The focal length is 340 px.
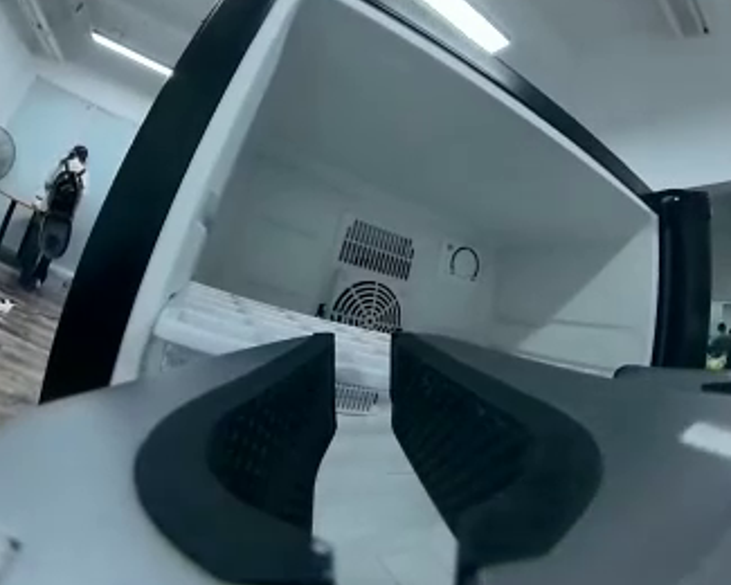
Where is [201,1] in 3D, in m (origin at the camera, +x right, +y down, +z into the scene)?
(-1.926, -3.097, 2.586)

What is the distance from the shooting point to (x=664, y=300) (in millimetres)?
259

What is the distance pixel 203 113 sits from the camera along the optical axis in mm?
96

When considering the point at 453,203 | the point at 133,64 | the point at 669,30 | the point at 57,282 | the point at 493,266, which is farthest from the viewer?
the point at 133,64

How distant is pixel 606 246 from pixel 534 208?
0.095 m

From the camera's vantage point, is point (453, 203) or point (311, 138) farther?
point (453, 203)

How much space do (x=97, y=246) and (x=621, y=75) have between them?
3404 millimetres

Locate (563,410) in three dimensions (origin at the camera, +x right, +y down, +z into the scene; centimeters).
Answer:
(3.8, 2.5, 6.4)

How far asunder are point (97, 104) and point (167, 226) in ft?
16.730

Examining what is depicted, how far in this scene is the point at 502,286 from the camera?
0.414 m

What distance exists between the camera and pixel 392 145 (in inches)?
8.90

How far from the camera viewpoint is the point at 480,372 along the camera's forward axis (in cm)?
8.2

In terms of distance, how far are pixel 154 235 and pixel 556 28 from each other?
132.38 inches

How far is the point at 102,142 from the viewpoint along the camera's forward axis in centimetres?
329.1

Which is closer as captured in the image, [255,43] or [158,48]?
[255,43]

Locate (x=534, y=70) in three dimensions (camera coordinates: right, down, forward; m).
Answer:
(1.731, -2.075, 2.630)

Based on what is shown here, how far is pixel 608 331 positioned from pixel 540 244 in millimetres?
124

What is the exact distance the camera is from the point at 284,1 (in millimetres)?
100

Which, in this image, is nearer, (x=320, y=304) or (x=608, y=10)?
(x=320, y=304)

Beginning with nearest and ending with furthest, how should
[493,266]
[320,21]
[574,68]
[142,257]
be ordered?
1. [142,257]
2. [320,21]
3. [493,266]
4. [574,68]

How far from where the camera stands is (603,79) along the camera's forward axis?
214.8 centimetres

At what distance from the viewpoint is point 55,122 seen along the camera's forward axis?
2950mm

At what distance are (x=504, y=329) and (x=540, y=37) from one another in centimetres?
316.8
